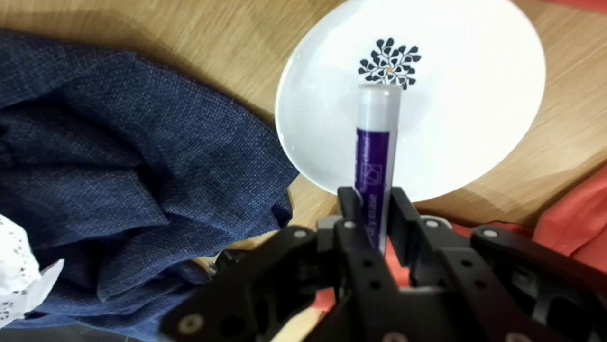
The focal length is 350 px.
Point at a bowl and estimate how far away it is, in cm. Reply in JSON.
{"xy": [474, 124], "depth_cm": 24.3}
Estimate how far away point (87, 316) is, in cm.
38.9
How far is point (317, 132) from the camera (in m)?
0.243
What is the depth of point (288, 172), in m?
0.293
